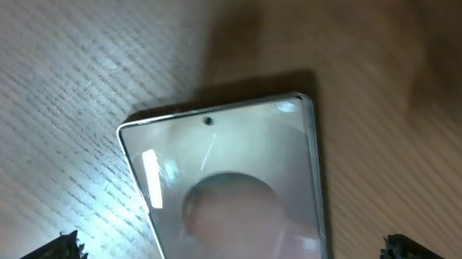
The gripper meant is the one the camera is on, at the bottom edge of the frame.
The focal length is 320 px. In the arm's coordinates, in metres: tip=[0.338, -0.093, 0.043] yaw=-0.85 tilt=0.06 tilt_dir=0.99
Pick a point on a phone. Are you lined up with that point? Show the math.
Phone: pixel (224, 161)
Spot straight below the gripper: (224, 178)
Gap right in the image ≈ 0.000 m
Gap up in the image ≈ 0.009 m
Image right, in the arm's axes = (cos(yaw), sin(yaw)) = (cos(-0.85), sin(-0.85)) = (0.660, -0.751)
Image up, in the arm's axes = (-sin(yaw), cos(yaw)) = (0.751, 0.660)
Move = gap right * image right + gap up * image up = 0.000 * (0.660, -0.751) + 0.009 * (0.751, 0.660) = (0.007, 0.006) m
New position = tip + move = (0.338, -0.093) + (0.007, 0.006) = (0.345, -0.087) m
Length of the move = sqrt(0.007^2 + 0.006^2) = 0.009 m
Lined up (within 0.02 m)? 0.009 < 0.02, so yes
